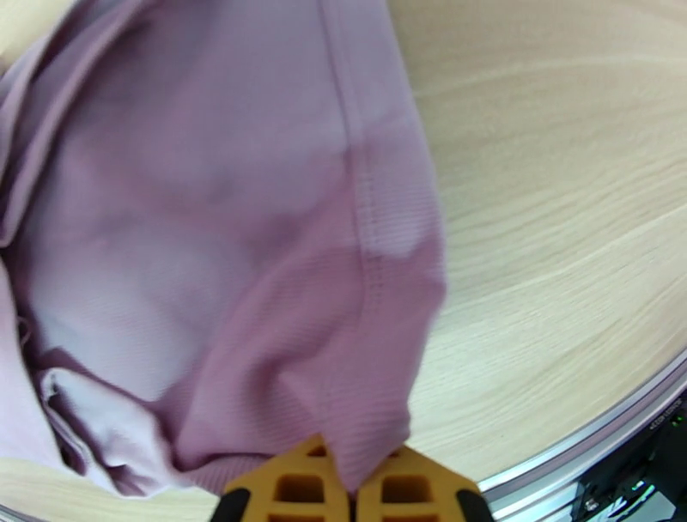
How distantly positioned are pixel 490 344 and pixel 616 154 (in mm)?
113

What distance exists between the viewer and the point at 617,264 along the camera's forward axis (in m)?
0.142

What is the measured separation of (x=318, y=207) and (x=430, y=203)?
0.128 ft

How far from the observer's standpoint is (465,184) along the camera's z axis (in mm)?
128

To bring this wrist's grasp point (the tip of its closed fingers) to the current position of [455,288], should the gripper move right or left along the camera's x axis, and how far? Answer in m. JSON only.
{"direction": "right", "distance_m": 0.038}

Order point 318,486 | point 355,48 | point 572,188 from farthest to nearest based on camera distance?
point 572,188
point 355,48
point 318,486

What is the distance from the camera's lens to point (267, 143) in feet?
0.378

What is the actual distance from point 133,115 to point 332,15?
84 millimetres

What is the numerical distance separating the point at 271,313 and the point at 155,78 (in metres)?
0.101

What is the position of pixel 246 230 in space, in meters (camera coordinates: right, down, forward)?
(-0.035, -0.013, 0.121)

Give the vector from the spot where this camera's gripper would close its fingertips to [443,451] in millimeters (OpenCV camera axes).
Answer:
(42, 39, 60)

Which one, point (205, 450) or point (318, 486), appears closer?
point (318, 486)

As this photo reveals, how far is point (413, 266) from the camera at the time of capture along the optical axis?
0.405 feet

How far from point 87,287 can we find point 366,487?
0.129 m

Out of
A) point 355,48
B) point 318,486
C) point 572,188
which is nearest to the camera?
point 318,486

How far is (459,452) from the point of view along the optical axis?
0.498 ft

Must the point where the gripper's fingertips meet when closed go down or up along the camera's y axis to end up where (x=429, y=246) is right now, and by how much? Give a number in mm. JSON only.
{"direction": "up", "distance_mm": 56}

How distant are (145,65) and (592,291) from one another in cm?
21.8

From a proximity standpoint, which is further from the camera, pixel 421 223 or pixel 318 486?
pixel 421 223

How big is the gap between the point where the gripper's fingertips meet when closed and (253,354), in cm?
5.1

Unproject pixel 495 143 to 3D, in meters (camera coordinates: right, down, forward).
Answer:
(0.057, -0.048, 0.126)

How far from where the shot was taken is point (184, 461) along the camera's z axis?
13.1 centimetres

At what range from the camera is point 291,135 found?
4.55 inches

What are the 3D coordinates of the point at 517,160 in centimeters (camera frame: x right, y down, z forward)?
(6.7, -4.3, 12.8)

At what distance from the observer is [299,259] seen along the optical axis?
0.123 m

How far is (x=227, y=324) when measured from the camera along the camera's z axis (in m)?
0.126

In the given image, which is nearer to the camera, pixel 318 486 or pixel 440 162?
pixel 318 486
